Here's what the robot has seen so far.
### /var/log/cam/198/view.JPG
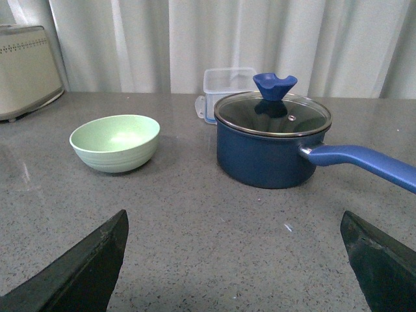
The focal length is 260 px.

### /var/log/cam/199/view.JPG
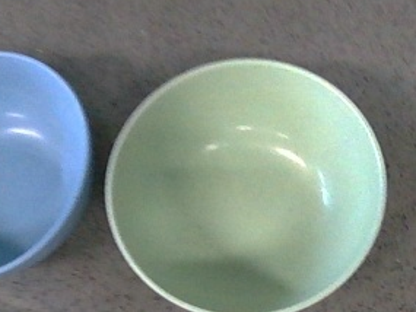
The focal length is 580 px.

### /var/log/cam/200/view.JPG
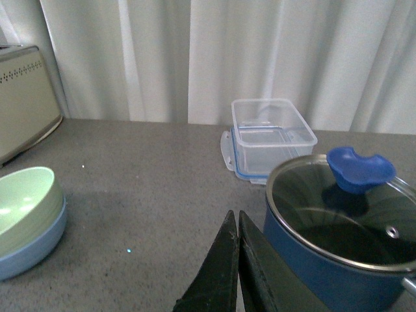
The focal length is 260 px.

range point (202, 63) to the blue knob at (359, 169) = 41.6 cm
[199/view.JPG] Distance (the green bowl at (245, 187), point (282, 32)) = 10.4 cm
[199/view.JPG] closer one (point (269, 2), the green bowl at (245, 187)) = the green bowl at (245, 187)
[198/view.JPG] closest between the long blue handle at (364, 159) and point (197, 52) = the long blue handle at (364, 159)
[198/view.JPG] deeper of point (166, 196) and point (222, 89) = point (222, 89)
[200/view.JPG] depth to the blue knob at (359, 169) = 24.7 cm
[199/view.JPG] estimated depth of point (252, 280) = 31.9 cm
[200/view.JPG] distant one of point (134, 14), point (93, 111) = point (93, 111)
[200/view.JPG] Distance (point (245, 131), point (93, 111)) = 38.5 cm
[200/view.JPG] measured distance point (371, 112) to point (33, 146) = 77.0 cm
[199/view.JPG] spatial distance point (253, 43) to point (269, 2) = 3.0 cm
